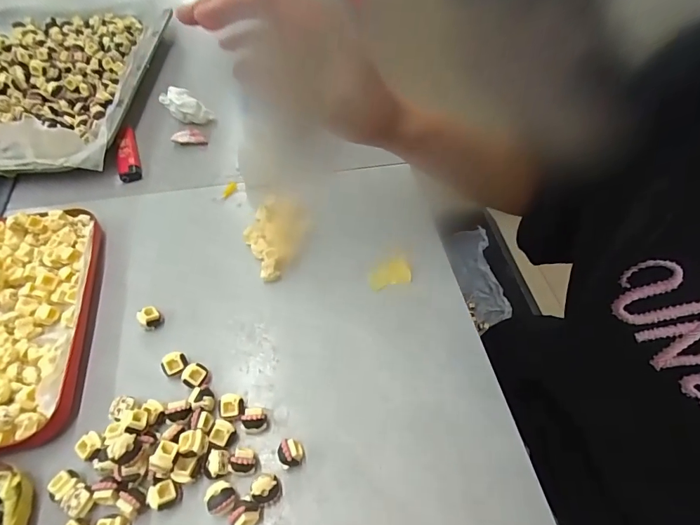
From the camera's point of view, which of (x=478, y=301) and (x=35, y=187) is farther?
(x=478, y=301)

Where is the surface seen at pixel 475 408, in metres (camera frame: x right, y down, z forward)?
(0.087, 0.100, 0.280)

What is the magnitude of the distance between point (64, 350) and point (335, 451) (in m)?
0.19

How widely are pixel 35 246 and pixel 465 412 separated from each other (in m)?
0.37

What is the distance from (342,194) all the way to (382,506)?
0.30 metres

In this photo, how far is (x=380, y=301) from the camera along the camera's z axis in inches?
13.00

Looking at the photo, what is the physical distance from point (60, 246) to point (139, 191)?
9.2 cm

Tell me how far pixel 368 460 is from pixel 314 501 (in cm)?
4.0

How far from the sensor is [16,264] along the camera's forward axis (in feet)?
1.09

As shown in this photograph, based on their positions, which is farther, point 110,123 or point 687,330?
point 110,123

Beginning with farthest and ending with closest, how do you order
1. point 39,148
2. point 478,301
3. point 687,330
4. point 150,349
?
1. point 478,301
2. point 39,148
3. point 150,349
4. point 687,330

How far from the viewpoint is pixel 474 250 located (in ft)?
3.55

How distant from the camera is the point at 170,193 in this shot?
391 millimetres

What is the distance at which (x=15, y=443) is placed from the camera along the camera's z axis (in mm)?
243

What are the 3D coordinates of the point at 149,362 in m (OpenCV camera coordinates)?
(-0.144, 0.072, 0.291)

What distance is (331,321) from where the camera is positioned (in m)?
0.32

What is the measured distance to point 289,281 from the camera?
0.33 m

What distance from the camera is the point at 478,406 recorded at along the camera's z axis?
0.918ft

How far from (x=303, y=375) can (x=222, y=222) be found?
0.17 m

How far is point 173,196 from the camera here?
1.279 feet

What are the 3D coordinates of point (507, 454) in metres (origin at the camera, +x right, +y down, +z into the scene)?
(0.103, 0.126, 0.266)

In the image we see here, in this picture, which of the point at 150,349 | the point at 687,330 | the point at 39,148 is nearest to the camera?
the point at 687,330

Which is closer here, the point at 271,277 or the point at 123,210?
the point at 271,277
